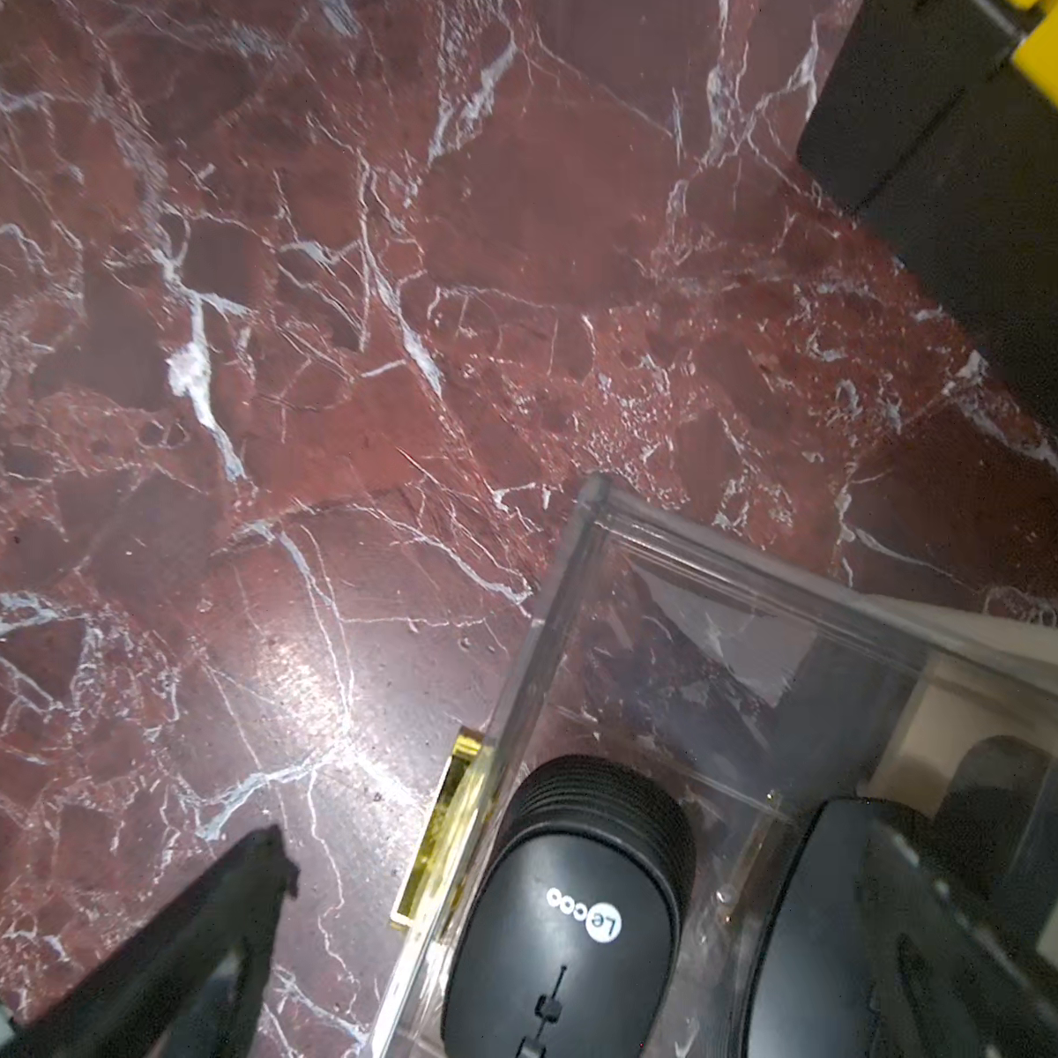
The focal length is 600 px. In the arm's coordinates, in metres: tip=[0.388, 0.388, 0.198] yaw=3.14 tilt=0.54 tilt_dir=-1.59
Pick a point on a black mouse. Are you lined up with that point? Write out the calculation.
Black mouse: pixel (575, 923)
Going straight down, the gripper lands at: (568, 670)
Error right in the image ≈ 0.002 m
Error up in the image ≈ -0.051 m
Image right, in the arm's axes = (cos(yaw), sin(yaw)) = (cos(3.14), sin(3.14)) = (-1.000, 0.002)
Image up, in the arm's axes = (-sin(yaw), cos(yaw)) = (-0.002, -1.000)
Move = error right * image right + error up * image up = 0.002 * (-1.000, 0.002) + (-0.051) * (-0.002, -1.000) = (-0.002, 0.051) m
New position = tip + move = (0.388, 0.388) + (-0.002, 0.051) = (0.386, 0.439) m
Length of the move = sqrt((-0.002)^2 + 0.051^2) = 0.051 m
Lined up (within 0.02 m)? 0.051 >= 0.02, so no
